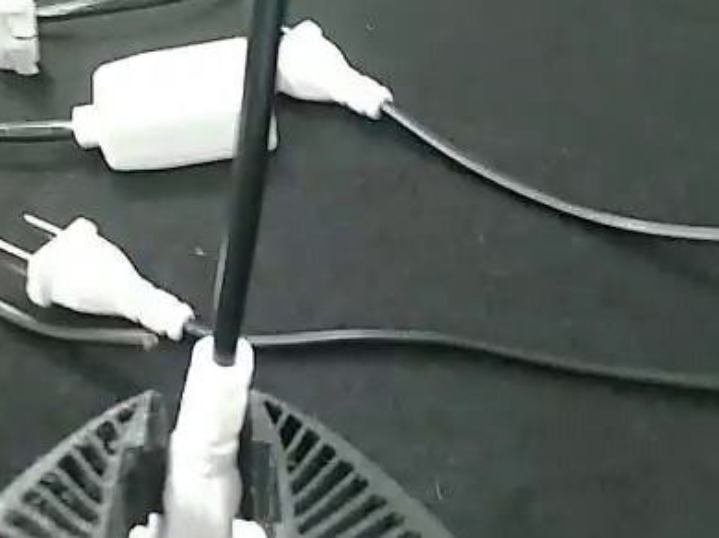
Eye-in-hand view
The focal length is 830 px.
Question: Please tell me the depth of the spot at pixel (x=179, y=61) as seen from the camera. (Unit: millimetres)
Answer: Somewhere near 224 millimetres.

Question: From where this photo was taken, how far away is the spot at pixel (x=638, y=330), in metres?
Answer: That's 0.188 metres.

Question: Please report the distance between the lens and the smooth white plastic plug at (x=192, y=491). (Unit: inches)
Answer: It's about 4.7 inches away.

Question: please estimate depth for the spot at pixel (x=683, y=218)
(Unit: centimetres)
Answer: The depth is 20.9 centimetres.

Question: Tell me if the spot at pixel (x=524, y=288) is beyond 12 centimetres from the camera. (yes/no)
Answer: Yes.

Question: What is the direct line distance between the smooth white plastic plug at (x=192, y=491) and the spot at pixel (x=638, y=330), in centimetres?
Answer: 11.1 centimetres or so.

